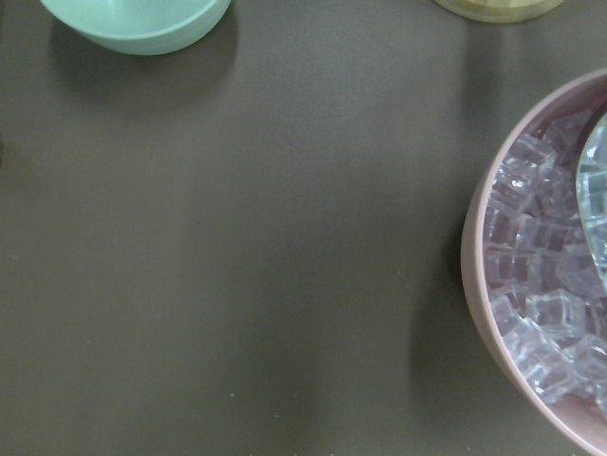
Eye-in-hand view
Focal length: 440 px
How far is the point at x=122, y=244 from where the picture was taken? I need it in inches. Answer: approx. 11.7 in
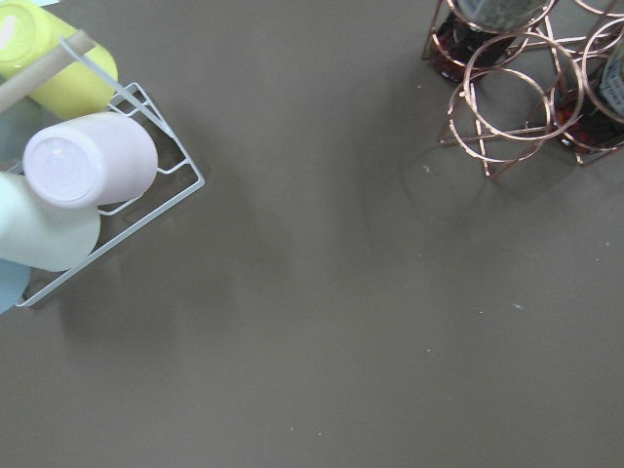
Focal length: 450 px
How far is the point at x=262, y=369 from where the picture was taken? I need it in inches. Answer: approx. 17.2 in
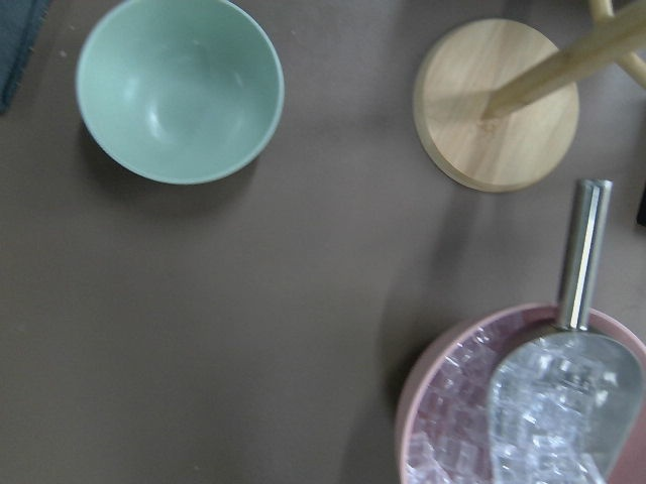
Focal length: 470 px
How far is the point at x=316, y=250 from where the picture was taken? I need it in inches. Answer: approx. 15.0 in
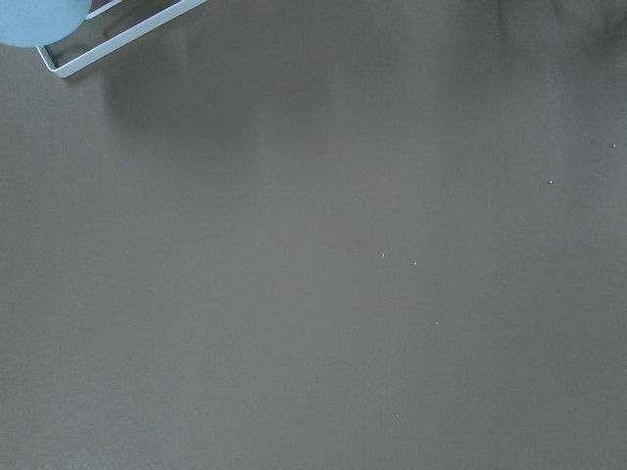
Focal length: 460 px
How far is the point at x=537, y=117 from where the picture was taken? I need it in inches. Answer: approx. 14.7 in
